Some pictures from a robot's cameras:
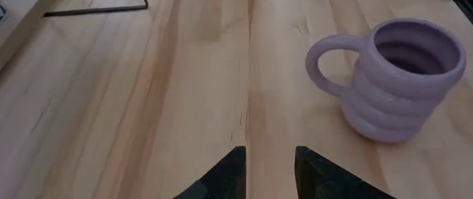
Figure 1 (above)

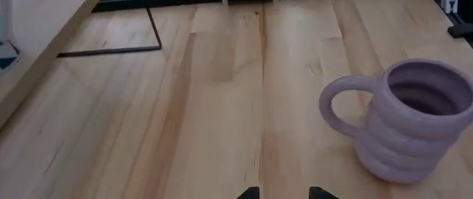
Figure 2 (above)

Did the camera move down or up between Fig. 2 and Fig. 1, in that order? down
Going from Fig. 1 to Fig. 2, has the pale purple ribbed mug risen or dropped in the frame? dropped
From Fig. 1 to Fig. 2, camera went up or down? up
